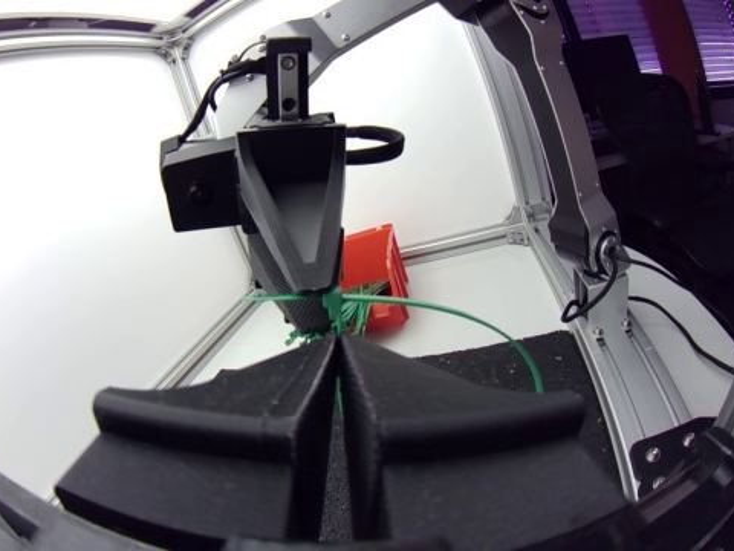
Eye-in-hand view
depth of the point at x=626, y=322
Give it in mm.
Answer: 324
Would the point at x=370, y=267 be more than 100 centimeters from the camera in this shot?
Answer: No.
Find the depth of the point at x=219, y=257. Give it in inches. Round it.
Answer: 33
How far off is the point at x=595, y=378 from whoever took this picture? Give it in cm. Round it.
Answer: 30
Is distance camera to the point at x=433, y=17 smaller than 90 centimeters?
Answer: Yes.
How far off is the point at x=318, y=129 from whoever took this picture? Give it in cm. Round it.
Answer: 14
